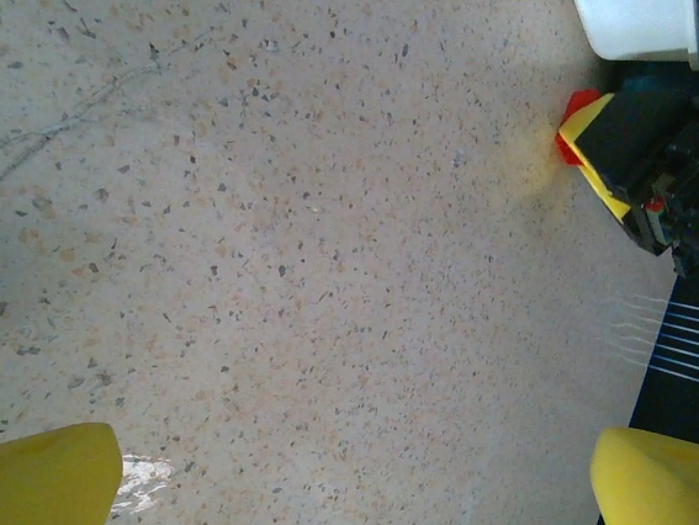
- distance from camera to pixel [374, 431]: 235 mm
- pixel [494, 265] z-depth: 293 mm
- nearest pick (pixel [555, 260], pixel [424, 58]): pixel [424, 58]
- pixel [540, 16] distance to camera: 275 mm
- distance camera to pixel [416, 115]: 213 mm
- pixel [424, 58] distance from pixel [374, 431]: 175 mm
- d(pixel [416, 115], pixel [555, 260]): 206 mm
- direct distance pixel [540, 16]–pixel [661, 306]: 575 mm
